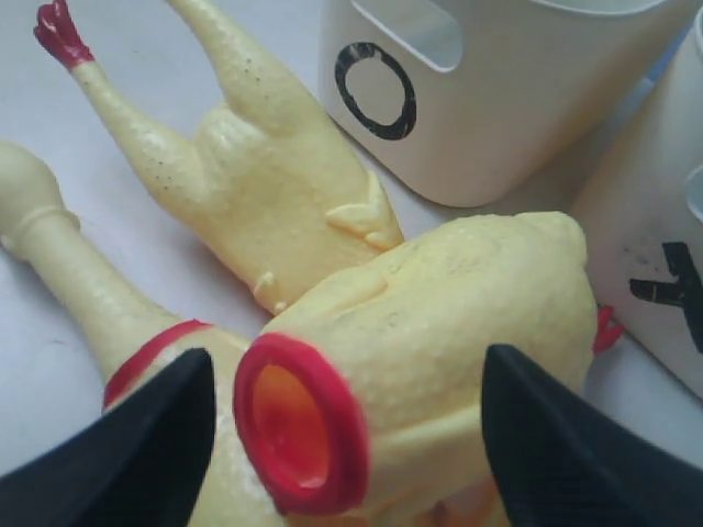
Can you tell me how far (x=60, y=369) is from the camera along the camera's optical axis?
24.9 cm

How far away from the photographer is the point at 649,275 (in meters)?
0.279

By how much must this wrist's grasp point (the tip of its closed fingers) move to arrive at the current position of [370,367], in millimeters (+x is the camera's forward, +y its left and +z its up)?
(18, -6, -1)

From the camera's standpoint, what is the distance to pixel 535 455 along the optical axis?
0.090 m

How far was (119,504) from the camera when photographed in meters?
0.071

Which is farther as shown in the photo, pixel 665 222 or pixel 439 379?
pixel 665 222

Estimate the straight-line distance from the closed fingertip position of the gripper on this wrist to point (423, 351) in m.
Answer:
0.031

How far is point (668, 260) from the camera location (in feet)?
0.873

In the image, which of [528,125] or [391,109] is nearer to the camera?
[528,125]

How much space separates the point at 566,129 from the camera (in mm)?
308

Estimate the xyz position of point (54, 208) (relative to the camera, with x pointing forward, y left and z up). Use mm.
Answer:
(244, 132, 15)

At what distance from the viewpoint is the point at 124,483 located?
73 mm

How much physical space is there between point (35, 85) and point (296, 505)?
0.326 m

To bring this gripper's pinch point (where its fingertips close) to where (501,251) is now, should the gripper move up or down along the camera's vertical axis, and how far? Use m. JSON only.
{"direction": "up", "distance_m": 0.028}

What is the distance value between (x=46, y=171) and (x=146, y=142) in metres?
0.046

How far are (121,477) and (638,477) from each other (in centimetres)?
6.6

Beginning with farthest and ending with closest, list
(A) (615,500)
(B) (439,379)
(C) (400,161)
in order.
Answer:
1. (C) (400,161)
2. (B) (439,379)
3. (A) (615,500)

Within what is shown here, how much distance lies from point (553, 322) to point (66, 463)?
0.133 metres

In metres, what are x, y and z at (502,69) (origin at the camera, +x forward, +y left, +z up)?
(0.245, -0.069, 0.077)

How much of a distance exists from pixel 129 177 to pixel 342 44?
0.481 feet

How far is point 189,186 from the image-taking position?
256 mm

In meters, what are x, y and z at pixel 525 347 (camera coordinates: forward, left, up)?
(0.156, -0.050, -0.031)

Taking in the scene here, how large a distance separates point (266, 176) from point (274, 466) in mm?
137

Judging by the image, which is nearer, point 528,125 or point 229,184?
point 229,184

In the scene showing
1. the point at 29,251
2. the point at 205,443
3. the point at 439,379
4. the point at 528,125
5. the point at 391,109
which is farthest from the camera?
the point at 391,109

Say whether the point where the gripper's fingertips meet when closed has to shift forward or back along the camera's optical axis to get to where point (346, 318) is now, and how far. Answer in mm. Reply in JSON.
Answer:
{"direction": "forward", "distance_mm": 31}

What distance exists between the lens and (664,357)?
0.978ft
